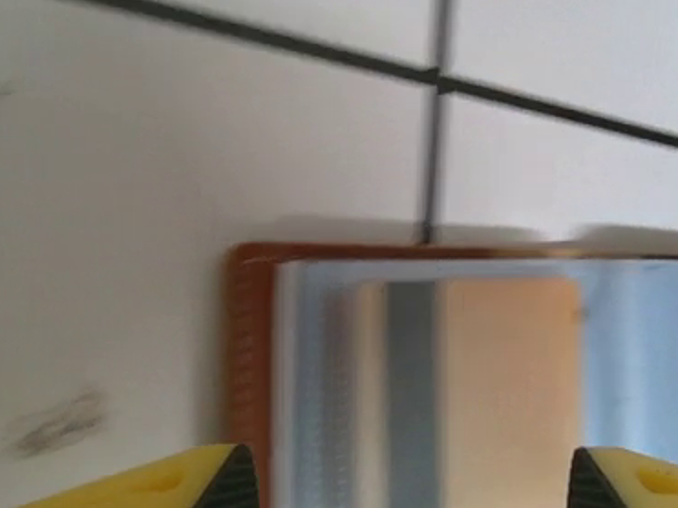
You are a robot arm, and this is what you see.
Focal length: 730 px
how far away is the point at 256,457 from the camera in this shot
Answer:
126 millimetres
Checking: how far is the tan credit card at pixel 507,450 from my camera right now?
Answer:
143 millimetres
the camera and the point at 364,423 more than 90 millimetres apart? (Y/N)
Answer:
Y
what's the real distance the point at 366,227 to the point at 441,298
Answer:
20 millimetres
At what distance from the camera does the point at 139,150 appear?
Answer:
125 millimetres
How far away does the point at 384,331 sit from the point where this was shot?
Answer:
133 millimetres
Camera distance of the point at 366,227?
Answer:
143 millimetres
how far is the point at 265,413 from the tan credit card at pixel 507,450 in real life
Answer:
50 millimetres
